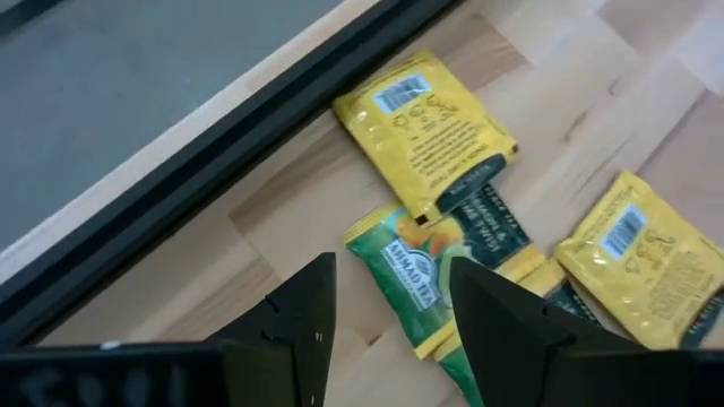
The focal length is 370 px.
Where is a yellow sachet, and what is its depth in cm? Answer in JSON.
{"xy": [438, 147], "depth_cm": 17.4}
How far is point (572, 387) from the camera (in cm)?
5.5
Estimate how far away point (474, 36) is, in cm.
19.6
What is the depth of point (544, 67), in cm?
19.6
